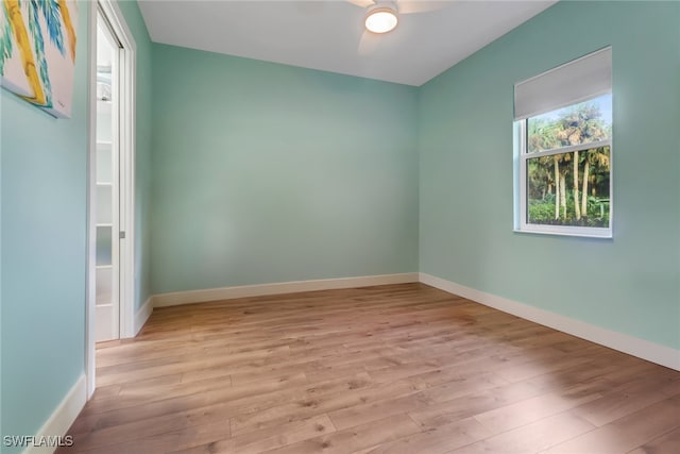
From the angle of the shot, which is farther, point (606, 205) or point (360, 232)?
point (360, 232)

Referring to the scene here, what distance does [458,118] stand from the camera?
137 inches

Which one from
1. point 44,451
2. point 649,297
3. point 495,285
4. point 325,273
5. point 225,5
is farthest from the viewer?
point 325,273

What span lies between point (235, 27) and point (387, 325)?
3250mm

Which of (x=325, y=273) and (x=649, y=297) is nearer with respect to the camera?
(x=649, y=297)

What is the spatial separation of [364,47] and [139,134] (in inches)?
96.5

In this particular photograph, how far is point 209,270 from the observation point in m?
3.24

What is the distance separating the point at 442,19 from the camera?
2.61 meters

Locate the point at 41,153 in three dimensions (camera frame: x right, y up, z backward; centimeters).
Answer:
(-119, 29, -111)

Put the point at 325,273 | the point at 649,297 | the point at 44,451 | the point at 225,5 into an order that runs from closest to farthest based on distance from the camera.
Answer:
the point at 44,451 → the point at 649,297 → the point at 225,5 → the point at 325,273

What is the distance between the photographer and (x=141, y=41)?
8.38 ft

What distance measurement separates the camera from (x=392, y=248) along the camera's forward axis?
13.3 feet

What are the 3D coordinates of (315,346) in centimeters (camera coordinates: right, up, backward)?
(-19, -92, -214)

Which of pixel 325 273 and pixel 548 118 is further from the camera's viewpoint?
pixel 325 273

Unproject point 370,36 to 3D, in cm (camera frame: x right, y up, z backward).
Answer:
(31, 196, -286)

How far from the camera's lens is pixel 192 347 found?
6.96 feet

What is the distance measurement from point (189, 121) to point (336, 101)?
1810 millimetres

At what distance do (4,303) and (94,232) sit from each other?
0.71 meters

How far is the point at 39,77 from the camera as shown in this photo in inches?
40.3

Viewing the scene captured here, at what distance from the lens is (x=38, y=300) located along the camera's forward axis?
1.10 m

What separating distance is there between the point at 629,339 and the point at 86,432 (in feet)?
11.0

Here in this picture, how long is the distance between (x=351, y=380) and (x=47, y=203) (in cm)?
173

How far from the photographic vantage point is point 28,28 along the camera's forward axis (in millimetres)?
961
